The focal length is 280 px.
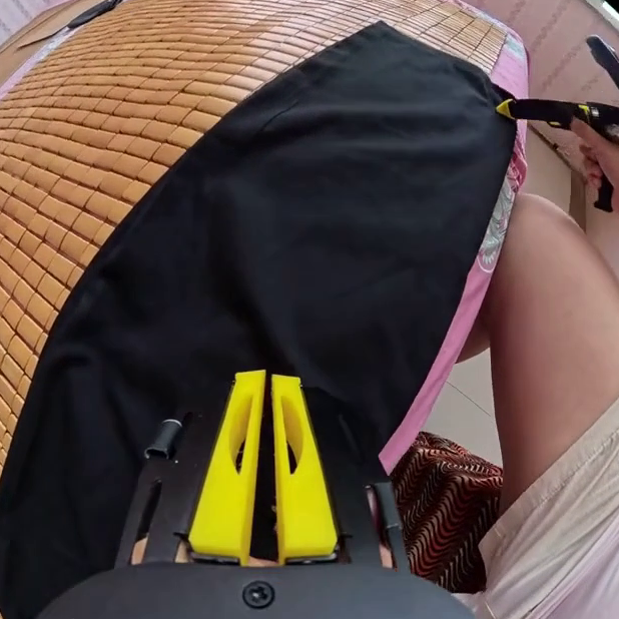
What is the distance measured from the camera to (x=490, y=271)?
27.4cm

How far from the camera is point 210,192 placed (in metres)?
0.218

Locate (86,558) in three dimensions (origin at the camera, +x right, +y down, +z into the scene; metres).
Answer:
(-0.200, 0.215, 0.130)

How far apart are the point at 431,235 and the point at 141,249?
0.233 meters

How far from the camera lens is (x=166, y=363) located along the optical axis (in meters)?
0.183

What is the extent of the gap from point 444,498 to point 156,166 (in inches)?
24.32

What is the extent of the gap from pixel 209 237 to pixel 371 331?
0.139 metres

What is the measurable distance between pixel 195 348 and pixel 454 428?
80.7 centimetres

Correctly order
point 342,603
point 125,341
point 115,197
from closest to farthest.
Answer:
point 342,603
point 125,341
point 115,197

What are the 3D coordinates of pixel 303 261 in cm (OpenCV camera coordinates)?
(-0.4, -3.5, 20.6)

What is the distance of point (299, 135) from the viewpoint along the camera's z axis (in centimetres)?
23.9

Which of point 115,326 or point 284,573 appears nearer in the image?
point 284,573

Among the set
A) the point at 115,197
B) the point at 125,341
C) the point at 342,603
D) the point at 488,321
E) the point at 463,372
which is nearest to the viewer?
the point at 342,603

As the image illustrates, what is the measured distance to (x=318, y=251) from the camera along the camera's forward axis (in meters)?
0.210

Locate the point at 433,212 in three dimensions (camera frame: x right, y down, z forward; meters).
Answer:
(0.106, -0.086, 0.229)

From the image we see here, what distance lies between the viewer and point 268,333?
190 millimetres

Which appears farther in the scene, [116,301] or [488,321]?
[488,321]

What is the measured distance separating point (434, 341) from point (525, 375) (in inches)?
5.54

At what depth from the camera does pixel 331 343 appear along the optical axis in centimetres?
19.3

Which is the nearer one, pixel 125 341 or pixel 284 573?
pixel 284 573

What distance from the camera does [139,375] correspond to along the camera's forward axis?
0.588 feet

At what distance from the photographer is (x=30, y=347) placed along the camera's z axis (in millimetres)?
190

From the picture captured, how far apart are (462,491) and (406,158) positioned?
465 millimetres
